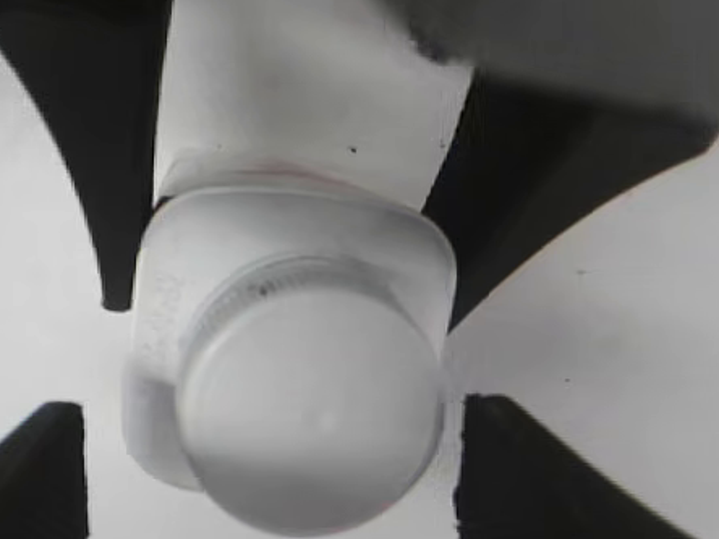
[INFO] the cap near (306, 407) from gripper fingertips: 1.0 cm.
